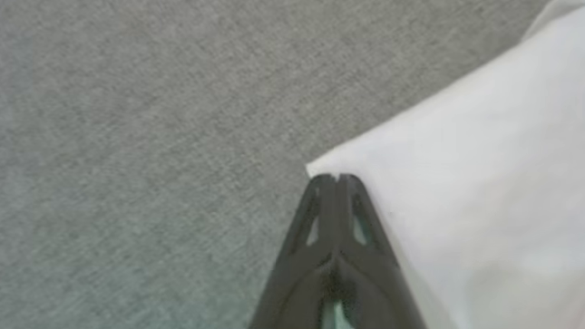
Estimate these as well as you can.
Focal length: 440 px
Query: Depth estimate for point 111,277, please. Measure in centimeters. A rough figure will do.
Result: About 11 cm.
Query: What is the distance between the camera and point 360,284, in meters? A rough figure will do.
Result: That's 0.08 m.
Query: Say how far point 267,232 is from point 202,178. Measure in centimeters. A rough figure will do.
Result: That's roughly 2 cm.
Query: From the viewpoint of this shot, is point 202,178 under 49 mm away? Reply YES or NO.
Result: NO
